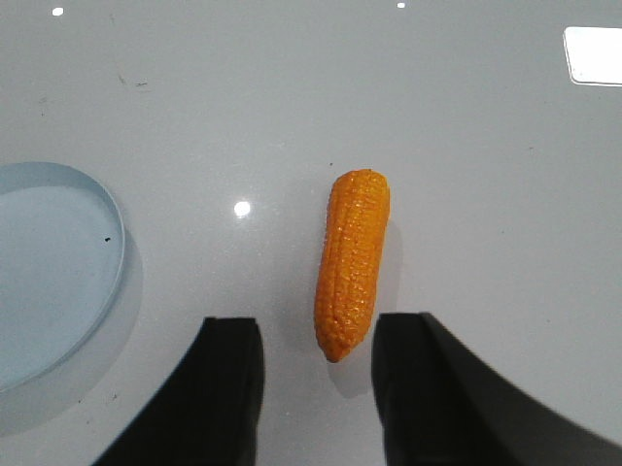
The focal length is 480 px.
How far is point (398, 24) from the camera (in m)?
0.474
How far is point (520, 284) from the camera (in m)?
0.339
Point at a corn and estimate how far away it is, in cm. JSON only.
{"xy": [357, 216], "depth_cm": 32.2}
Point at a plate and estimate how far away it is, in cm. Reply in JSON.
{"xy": [61, 223], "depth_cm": 38.4}
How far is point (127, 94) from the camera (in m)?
0.449
